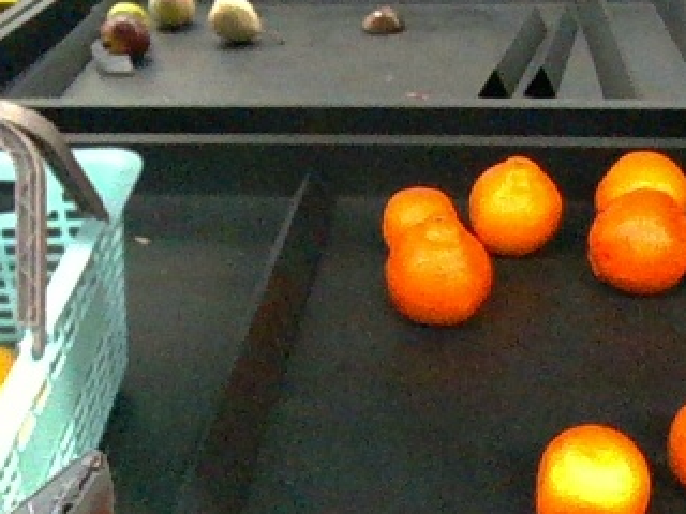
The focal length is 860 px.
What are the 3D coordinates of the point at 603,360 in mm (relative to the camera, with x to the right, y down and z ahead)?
(227, 91, 730)

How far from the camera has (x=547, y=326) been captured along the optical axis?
77.7 cm

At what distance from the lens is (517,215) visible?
84.5 cm

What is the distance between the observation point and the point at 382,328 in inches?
31.12

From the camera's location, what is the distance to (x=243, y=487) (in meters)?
0.63

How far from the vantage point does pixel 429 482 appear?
24.72 inches

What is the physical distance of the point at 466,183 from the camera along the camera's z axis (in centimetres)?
94.6

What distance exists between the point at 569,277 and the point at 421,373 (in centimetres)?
20.6

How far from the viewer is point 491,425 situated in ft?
2.22

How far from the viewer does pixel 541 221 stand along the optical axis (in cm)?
85.0

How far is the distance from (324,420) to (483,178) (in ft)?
1.09

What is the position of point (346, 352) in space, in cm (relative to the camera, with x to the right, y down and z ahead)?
(0.4, 8.6, 76.4)

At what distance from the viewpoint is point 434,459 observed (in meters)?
0.65

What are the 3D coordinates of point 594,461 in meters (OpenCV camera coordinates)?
(0.168, 0.137, 0.555)
